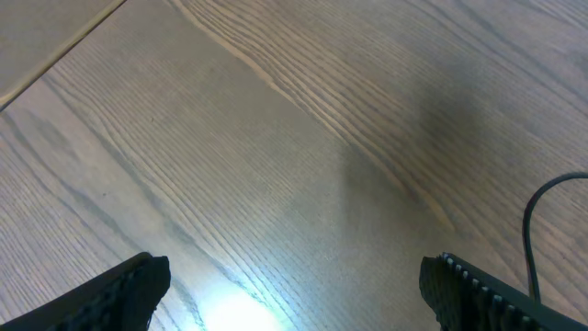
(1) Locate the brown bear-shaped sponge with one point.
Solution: no brown bear-shaped sponge in this image
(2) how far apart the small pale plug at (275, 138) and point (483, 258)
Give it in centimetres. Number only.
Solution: not visible
(3) is the camera less than 30 centimetres away from point (30, 36)
True or false?
Solution: false
(4) Estimate depth: the pale glare. Give it in centimetres. Number only.
Solution: 30.3
